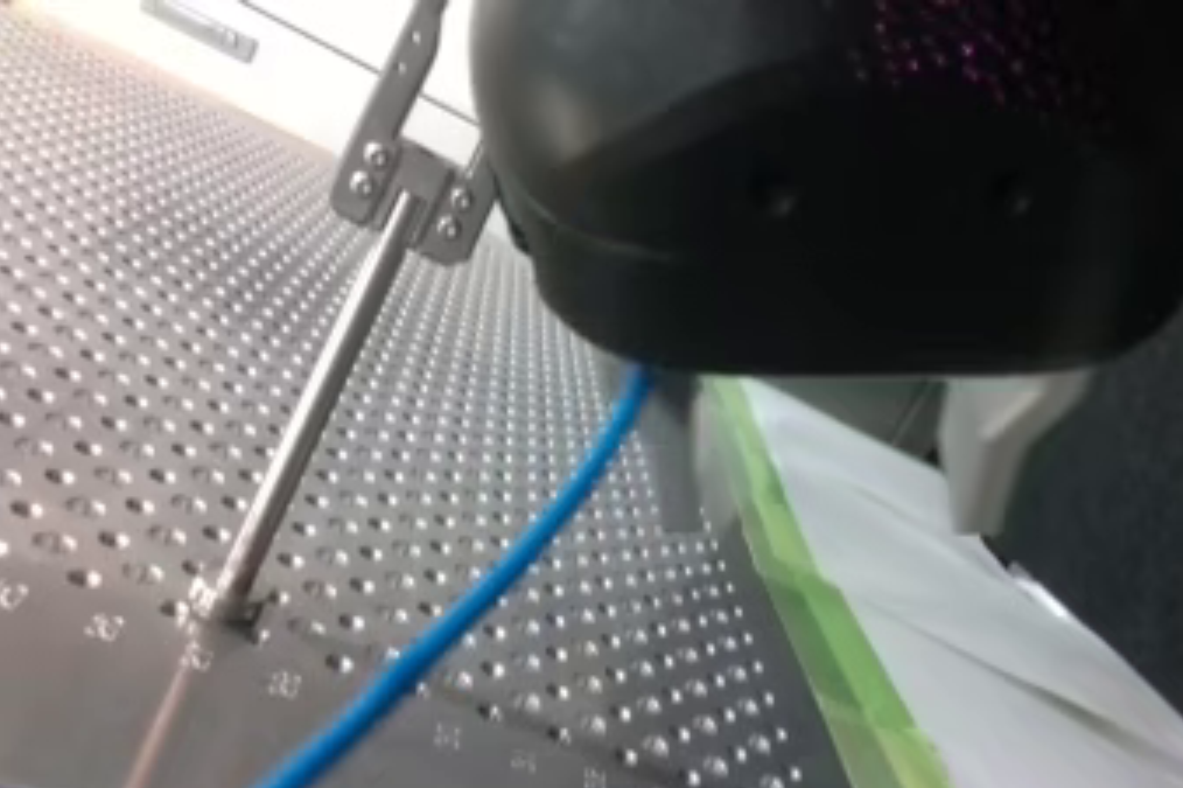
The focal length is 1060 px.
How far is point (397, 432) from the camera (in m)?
0.411
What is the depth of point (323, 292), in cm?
51.4
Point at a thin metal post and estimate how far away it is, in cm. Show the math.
Location: (225, 597)
Edges: (214, 616), (419, 201)
Size in pixels = √((419 - 214)² + (616 - 201)²) = 463 px
True size ≈ 11.3 cm
Depth = focal length × true size / size in pixels = 1060 × 11.3 / 463 = 25.9 cm
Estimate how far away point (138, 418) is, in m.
0.320
